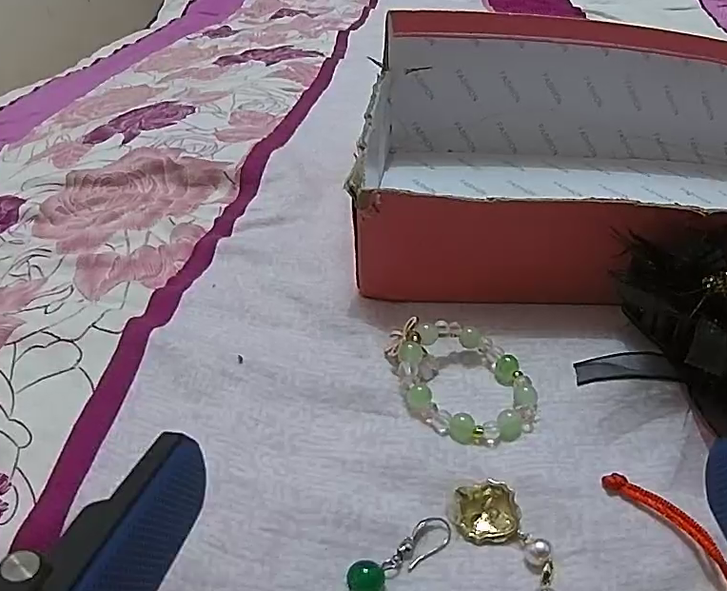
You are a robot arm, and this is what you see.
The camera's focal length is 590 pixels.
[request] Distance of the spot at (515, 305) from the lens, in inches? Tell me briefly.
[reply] Maybe 8.8 in.
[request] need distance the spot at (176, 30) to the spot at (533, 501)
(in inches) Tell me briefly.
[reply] I get 38.0 in.
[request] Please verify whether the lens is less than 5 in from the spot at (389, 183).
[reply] No.
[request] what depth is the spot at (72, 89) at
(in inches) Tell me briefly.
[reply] Estimated at 23.5 in.
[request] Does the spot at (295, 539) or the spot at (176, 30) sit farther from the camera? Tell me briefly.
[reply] The spot at (176, 30) is more distant.
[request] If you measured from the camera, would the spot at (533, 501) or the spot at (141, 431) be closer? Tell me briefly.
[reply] That would be the spot at (533, 501).
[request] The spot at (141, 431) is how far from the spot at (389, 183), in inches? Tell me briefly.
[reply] Close to 7.6 in.
